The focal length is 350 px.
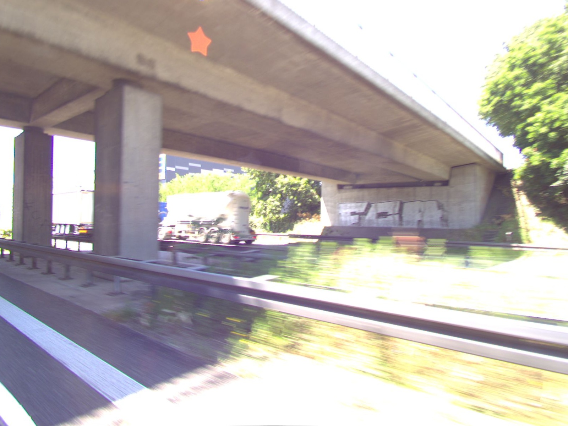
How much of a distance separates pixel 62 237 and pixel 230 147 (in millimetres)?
9941

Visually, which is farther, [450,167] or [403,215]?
[403,215]

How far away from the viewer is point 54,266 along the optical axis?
11.0 meters

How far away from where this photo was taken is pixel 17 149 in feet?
44.6

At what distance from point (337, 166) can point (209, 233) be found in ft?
74.9

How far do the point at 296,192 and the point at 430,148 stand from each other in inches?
689

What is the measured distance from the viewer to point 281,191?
122 feet

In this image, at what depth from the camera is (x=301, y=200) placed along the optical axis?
36148 millimetres

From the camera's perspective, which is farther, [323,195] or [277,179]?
[277,179]

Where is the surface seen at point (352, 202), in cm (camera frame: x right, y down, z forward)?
(619, -95, 3224)

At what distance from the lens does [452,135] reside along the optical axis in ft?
60.7

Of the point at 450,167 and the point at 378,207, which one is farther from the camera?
the point at 378,207

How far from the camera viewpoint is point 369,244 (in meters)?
5.34

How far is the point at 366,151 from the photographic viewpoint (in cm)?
1695

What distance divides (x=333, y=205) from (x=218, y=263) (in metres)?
22.3

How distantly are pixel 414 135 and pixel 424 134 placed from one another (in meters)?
0.48

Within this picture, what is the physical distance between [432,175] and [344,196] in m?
9.35

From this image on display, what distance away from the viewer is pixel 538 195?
2689 cm

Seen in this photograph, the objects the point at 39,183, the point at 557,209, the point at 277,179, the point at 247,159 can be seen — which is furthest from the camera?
the point at 277,179

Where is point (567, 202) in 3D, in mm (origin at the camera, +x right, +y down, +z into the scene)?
(20032, -698, 25584)

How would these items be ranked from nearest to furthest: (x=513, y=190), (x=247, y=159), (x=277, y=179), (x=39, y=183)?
(x=39, y=183) → (x=247, y=159) → (x=513, y=190) → (x=277, y=179)

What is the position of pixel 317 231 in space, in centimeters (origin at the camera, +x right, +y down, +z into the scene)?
(310, 162, 3255)

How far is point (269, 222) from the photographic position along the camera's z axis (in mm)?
23903
